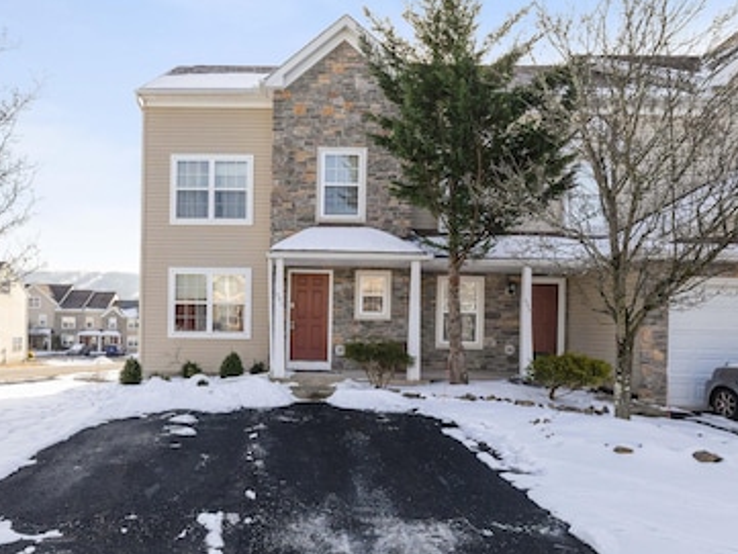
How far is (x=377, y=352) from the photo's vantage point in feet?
38.3

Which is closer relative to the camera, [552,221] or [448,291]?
[552,221]

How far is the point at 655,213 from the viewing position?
8.87m

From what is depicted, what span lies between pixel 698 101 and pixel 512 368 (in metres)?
7.26

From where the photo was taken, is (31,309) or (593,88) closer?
(593,88)

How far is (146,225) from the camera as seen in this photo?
12962mm

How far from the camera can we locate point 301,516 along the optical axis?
4.71 meters

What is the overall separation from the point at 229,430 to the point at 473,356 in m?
8.35

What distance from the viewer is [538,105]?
1155cm

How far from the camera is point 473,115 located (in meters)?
11.3

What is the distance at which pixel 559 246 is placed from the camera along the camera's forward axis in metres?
13.3

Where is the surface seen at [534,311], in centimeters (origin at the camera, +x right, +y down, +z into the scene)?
(427, 101, 1510)

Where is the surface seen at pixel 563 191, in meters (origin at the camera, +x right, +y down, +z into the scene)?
(3.69, -1.64, 11.49)

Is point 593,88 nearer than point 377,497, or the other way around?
point 377,497

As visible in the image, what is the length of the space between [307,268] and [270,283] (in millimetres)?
1131

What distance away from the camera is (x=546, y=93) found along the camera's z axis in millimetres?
9640

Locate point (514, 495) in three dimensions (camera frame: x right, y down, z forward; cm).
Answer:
(147, 233, 570)

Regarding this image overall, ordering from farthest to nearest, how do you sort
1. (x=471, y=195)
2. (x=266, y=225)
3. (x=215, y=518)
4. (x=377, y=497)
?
1. (x=266, y=225)
2. (x=471, y=195)
3. (x=377, y=497)
4. (x=215, y=518)

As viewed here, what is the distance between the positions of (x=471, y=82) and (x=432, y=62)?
113 cm

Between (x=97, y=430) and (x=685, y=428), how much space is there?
9.16m

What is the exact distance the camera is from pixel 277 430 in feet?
25.3

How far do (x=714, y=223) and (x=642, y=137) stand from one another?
7.19 ft

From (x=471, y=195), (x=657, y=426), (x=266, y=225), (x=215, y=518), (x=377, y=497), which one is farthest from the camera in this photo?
(x=266, y=225)
